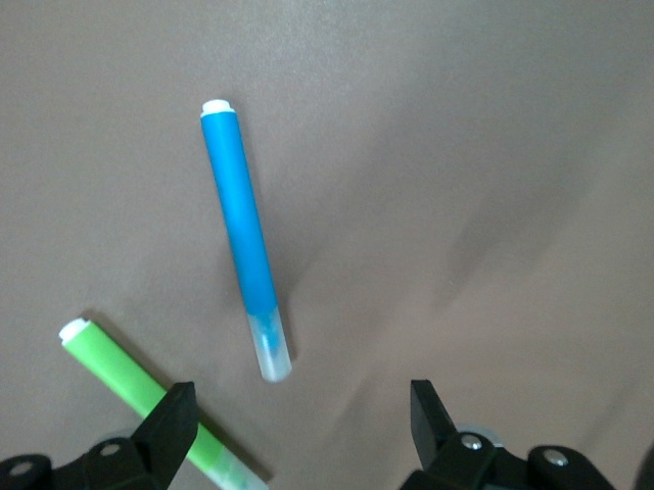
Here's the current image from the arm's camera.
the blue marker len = 130mm
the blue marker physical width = 15mm
